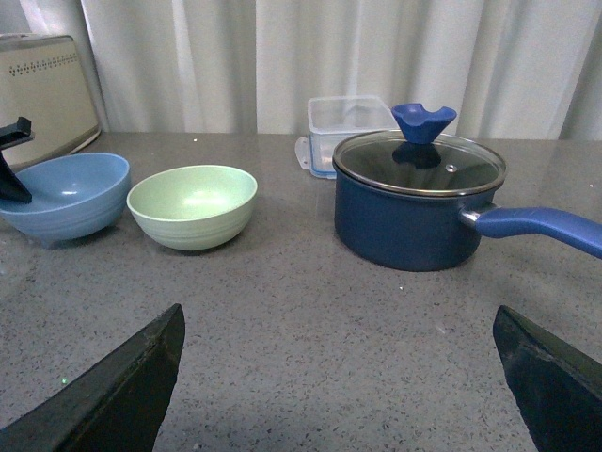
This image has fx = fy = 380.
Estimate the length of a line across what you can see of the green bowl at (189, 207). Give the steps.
Physical span ≈ 12.3 cm
Edge pixels: (129, 207), (253, 207)
Apparent span = 253 − 129 = 124 px
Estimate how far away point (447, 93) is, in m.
0.68
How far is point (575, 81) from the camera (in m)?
0.67
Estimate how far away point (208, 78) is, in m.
0.69
